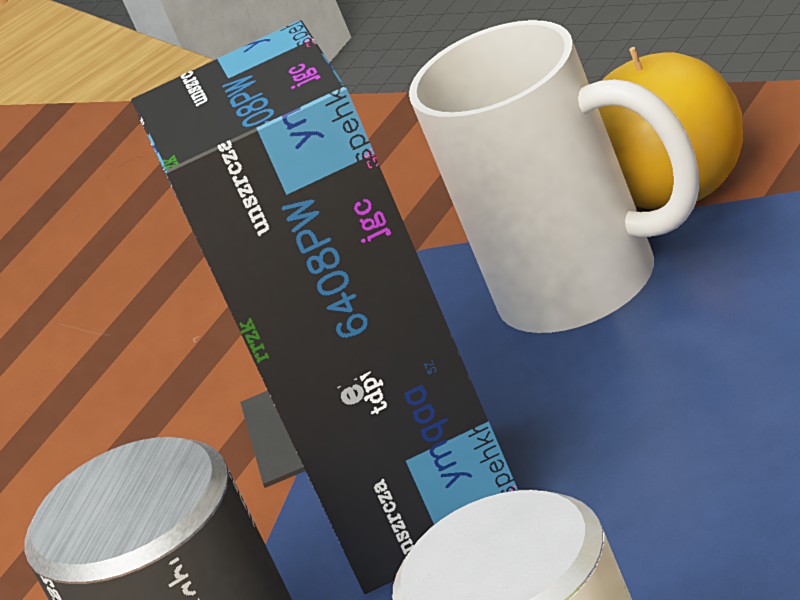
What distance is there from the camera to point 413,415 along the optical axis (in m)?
1.084

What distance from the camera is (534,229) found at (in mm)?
1187

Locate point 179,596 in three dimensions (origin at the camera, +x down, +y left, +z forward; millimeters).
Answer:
(98, 73, 994)

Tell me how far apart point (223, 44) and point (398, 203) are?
1.629 m

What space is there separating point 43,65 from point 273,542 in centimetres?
108.2

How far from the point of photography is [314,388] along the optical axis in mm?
1069

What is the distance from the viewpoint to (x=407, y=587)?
35.24 inches

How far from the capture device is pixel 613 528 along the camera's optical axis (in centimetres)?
109.2

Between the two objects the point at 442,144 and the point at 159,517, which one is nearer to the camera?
the point at 159,517

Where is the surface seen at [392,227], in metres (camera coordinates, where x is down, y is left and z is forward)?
(-0.025, 0.003, 1.049)

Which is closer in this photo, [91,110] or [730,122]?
[730,122]

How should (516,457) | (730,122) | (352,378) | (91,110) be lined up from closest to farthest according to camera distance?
(352,378) → (516,457) → (730,122) → (91,110)

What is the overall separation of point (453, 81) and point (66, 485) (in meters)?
0.273

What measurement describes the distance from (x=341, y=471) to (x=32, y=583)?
176 millimetres

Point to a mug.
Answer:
(545, 173)

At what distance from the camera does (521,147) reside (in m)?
1.167

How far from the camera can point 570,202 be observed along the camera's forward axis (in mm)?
1184

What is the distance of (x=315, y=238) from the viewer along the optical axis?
1.043 m
